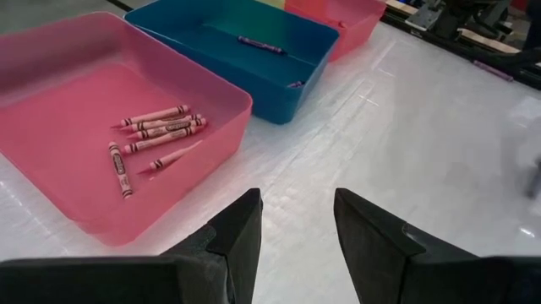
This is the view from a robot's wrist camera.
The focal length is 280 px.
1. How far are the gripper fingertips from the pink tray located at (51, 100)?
13.9 inches
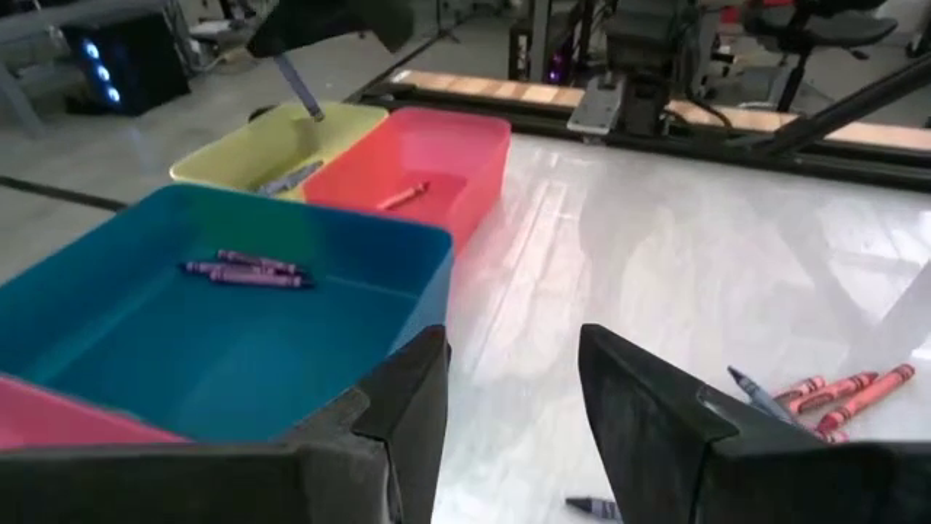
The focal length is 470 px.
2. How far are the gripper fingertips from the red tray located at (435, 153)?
16.4 inches
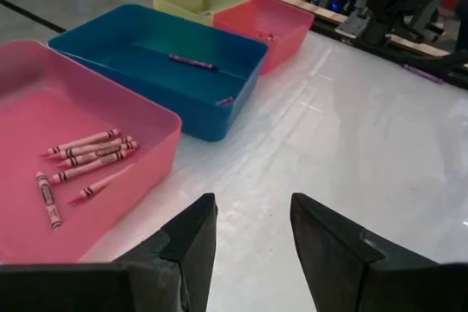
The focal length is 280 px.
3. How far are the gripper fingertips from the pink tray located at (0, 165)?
12.3 inches
